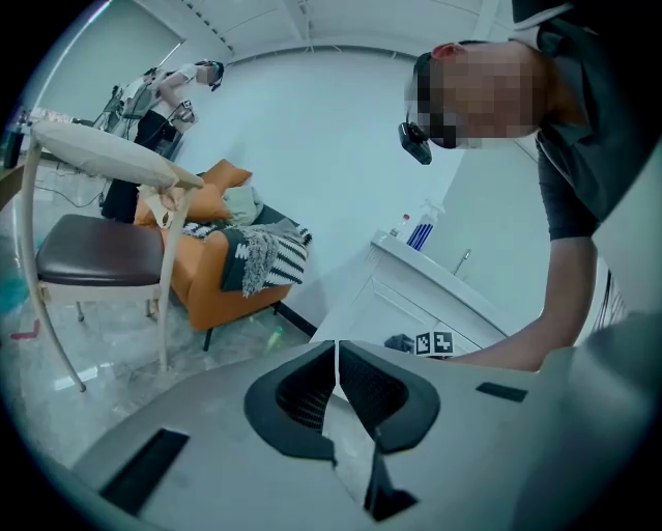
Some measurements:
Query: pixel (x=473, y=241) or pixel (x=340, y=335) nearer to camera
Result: Pixel (x=340, y=335)
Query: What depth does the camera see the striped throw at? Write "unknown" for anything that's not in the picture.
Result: 0.587 m
